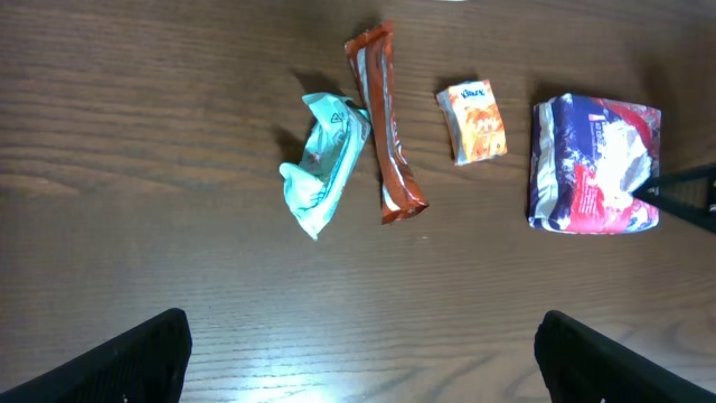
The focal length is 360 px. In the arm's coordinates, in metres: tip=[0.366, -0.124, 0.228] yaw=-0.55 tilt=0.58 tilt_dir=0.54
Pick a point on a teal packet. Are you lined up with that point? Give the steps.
Teal packet: pixel (317, 178)
Spot straight below the gripper: (281, 253)
Gap right in the picture ~ 0.021 m
Gap up in the picture ~ 0.061 m
Picture right, in the arm's axes = (cos(yaw), sin(yaw)) = (cos(-0.55), sin(-0.55)) = (0.853, -0.523)
Picture up, in the arm's axes = (-sin(yaw), cos(yaw)) = (0.523, 0.853)
Move = gap right * picture right + gap up * picture up = 0.021 * (0.853, -0.523) + 0.061 * (0.523, 0.853) = (0.050, 0.041) m
Goal = tip + move = (0.366, -0.124) + (0.050, 0.041) = (0.416, -0.083) m
Distance to move = sqrt(0.050**2 + 0.041**2) = 0.065 m
Lined up (within 0.02 m)? 0.065 >= 0.02, so no
